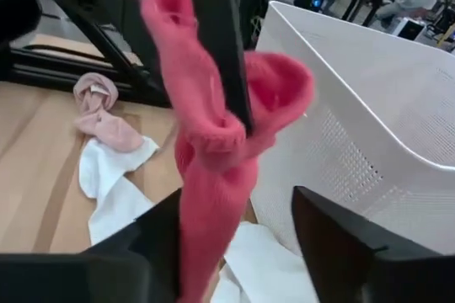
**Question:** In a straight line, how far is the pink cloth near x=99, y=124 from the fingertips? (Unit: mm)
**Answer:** about 308 mm

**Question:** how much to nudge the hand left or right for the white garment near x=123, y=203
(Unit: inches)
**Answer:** left by 4.6 in

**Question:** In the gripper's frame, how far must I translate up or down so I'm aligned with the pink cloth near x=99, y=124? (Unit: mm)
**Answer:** down by 36 mm

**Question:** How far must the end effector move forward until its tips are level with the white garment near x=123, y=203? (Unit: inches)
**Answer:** about 7.0 in

